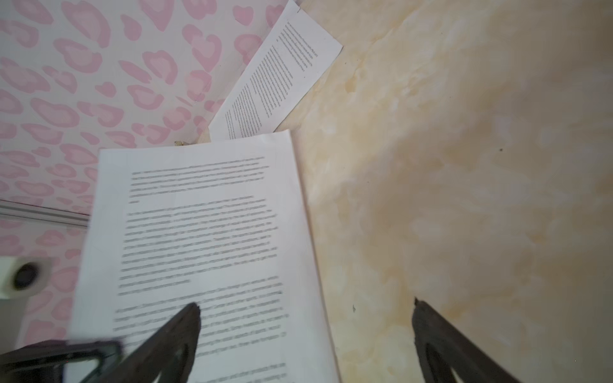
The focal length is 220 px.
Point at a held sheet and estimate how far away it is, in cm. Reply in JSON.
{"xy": [205, 232], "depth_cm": 22.7}
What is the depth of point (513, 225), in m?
0.126
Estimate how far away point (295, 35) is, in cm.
35.8
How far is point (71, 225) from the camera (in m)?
0.711
